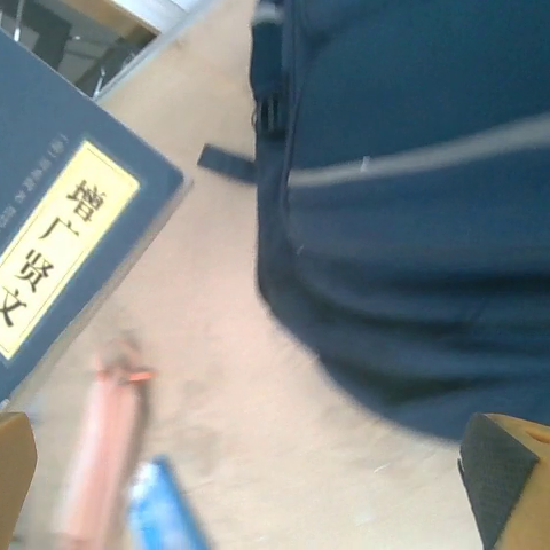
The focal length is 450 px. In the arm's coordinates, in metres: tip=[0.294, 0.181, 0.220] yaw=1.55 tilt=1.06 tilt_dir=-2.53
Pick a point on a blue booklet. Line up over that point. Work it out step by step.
Blue booklet: pixel (157, 513)
Where the gripper would land: (543, 431)
Gap right in the picture ≈ -0.339 m
Gap up in the picture ≈ -0.076 m
Picture right, in the arm's axes = (cos(yaw), sin(yaw)) = (cos(1.55), sin(1.55)) = (0.021, 1.000)
Picture up, in the arm's axes = (-sin(yaw), cos(yaw)) = (-1.000, 0.021)
Move = gap right · picture right + gap up · picture up = -0.339 · (0.021, 1.000) + (-0.076) · (-1.000, 0.021) = (0.069, -0.341) m
New position = tip + move = (0.294, 0.181) + (0.069, -0.341) = (0.363, -0.160) m
Length of the move = √(0.069² + (-0.341)²) = 0.348 m
Lined up already (within 0.02 m)? 0.348 ≥ 0.02, so no
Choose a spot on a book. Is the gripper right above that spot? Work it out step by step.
Book: pixel (8, 241)
Where the gripper would land: (543, 431)
Gap right in the picture ≈ -0.104 m
Gap up in the picture ≈ 0.070 m
Picture right, in the arm's axes = (cos(yaw), sin(yaw)) = (cos(1.55), sin(1.55)) = (0.021, 1.000)
Picture up, in the arm's axes = (-sin(yaw), cos(yaw)) = (-1.000, 0.021)
Move = gap right · picture right + gap up · picture up = -0.104 · (0.021, 1.000) + 0.070 · (-1.000, 0.021) = (-0.072, -0.103) m
New position = tip + move = (0.294, 0.181) + (-0.072, -0.103) = (0.222, 0.078) m
Length of the move = √((-0.072)² + (-0.103)²) = 0.126 m
Lined up (within 0.02 m)? 0.126 ≥ 0.02, so no
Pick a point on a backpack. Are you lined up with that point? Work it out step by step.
Backpack: pixel (455, 195)
Where the gripper would land: (543, 431)
Gap right in the picture ≈ 0.001 m
Gap up in the picture ≈ 0.107 m
Picture right, in the arm's axes = (cos(yaw), sin(yaw)) = (cos(1.55), sin(1.55)) = (0.021, 1.000)
Picture up, in the arm's axes = (-sin(yaw), cos(yaw)) = (-1.000, 0.021)
Move = gap right · picture right + gap up · picture up = 0.001 · (0.021, 1.000) + 0.107 · (-1.000, 0.021) = (-0.107, 0.003) m
New position = tip + move = (0.294, 0.181) + (-0.107, 0.003) = (0.187, 0.184) m
Length of the move = √((-0.107)² + 0.003²) = 0.107 m
Lined up (within 0.02 m)? 0.107 ≥ 0.02, so no
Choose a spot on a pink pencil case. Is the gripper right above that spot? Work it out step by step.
Pink pencil case: pixel (105, 453)
Where the gripper would land: (543, 431)
Gap right in the picture ≈ -0.415 m
Gap up in the picture ≈ -0.024 m
Picture right, in the arm's axes = (cos(yaw), sin(yaw)) = (cos(1.55), sin(1.55)) = (0.021, 1.000)
Picture up, in the arm's axes = (-sin(yaw), cos(yaw)) = (-1.000, 0.021)
Move = gap right · picture right + gap up · picture up = -0.415 · (0.021, 1.000) + (-0.024) · (-1.000, 0.021) = (0.015, -0.416) m
New position = tip + move = (0.294, 0.181) + (0.015, -0.416) = (0.309, -0.235) m
Length of the move = √(0.015² + (-0.416)²) = 0.416 m
Lined up (within 0.02 m)? 0.416 ≥ 0.02, so no
